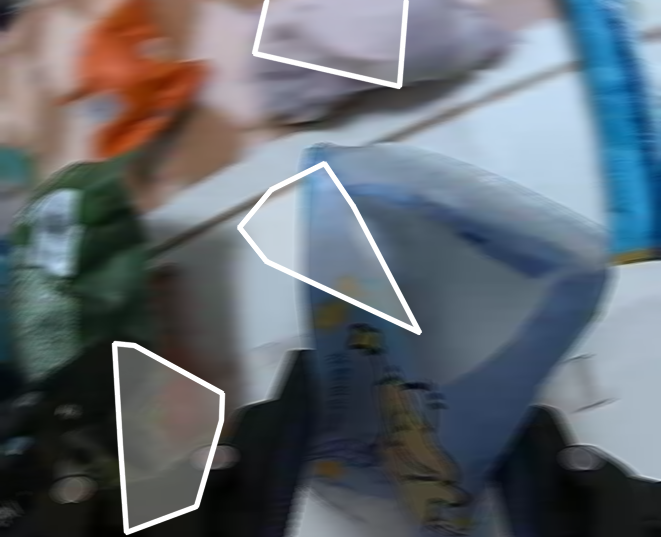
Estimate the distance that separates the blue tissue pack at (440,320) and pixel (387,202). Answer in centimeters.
approx. 2.2 centimetres
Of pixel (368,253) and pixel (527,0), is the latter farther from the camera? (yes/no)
yes
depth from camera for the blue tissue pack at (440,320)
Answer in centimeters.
approx. 8.2 centimetres
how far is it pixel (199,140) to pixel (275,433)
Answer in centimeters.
approx. 20.4 centimetres
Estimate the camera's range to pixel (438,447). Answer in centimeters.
approx. 9.1 centimetres
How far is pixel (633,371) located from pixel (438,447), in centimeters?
approx. 16.3 centimetres
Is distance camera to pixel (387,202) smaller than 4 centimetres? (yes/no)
no
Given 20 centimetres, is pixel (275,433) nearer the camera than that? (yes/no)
yes
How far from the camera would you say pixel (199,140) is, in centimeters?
approx. 25.7 centimetres
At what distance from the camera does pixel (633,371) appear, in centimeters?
approx. 19.8 centimetres
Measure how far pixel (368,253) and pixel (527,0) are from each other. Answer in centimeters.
approx. 17.5 centimetres
